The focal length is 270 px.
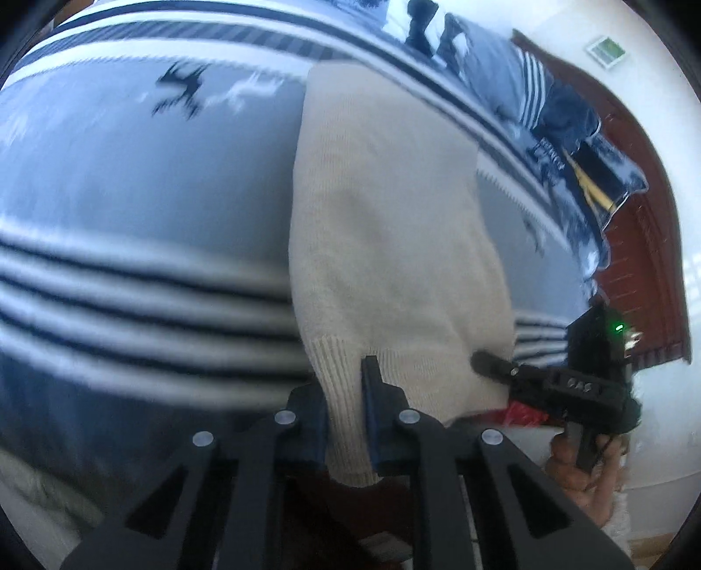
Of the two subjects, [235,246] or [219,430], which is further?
[235,246]

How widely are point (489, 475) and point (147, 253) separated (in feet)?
0.61

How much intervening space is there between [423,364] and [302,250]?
4.18 inches

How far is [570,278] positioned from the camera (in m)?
0.54

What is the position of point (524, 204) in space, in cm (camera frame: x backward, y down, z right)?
(-46.5, -19.1, 37.8)

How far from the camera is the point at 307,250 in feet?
0.45

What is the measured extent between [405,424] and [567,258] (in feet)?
2.62

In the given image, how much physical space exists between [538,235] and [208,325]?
23.51 inches

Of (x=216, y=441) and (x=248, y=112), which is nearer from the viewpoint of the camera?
(x=216, y=441)

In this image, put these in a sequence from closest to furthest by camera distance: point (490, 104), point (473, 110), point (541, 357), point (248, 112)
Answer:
point (248, 112) < point (541, 357) < point (473, 110) < point (490, 104)

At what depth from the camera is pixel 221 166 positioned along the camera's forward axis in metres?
0.16

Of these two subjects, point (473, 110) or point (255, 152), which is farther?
point (473, 110)

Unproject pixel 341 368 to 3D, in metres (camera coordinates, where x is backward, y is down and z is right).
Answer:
(-0.102, 0.029, -0.002)

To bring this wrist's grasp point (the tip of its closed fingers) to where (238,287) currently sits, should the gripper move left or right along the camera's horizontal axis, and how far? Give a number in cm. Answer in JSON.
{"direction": "left", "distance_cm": 6.4}

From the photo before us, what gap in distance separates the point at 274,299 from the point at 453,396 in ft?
0.47

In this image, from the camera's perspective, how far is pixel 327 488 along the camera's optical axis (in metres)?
0.14

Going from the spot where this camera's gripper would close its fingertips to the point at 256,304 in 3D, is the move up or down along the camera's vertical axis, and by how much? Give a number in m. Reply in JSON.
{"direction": "up", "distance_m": 0.029}

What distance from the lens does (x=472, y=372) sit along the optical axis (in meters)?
0.20

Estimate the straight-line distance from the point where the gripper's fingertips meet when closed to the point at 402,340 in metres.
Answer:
0.05

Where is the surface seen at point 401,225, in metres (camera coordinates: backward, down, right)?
(-0.187, -0.049, 0.039)

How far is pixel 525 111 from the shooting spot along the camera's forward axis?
559mm

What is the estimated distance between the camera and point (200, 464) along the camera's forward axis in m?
0.05

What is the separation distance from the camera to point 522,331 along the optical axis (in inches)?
12.24

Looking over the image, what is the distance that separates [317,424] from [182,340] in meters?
0.10

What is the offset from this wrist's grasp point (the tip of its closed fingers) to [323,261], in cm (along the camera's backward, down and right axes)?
(-0.8, -5.1, -1.2)

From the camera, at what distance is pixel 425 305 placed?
0.603 feet

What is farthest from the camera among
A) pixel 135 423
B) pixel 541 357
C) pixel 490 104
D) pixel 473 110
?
pixel 490 104
